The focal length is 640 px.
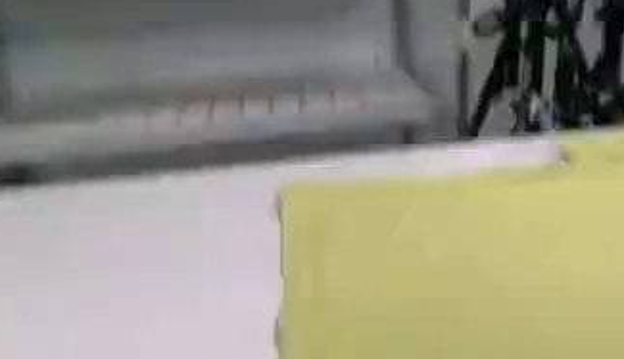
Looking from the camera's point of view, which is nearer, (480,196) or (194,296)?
(194,296)

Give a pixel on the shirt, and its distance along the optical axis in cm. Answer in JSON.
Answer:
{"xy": [613, 300], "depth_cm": 39.7}

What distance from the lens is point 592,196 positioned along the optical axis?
0.551 m

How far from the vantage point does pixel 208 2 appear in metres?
1.448

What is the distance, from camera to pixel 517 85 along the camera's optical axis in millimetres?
1436

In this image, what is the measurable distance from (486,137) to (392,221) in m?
1.108

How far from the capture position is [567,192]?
0.565m

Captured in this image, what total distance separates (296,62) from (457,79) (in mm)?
525

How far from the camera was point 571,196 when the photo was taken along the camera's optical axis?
555 mm

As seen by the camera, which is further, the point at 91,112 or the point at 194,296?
the point at 91,112

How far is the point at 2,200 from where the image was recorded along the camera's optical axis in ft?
2.216

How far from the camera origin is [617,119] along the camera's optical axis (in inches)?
52.26

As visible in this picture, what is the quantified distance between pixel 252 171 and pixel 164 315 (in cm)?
28.2

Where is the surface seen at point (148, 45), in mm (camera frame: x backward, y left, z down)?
(-1462, 366, -300)

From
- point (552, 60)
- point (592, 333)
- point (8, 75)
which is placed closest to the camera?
point (592, 333)

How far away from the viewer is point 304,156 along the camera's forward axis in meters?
1.527

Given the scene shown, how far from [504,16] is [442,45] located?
0.336 m

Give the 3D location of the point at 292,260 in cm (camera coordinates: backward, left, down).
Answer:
(-49.1, 1.5, 6.3)
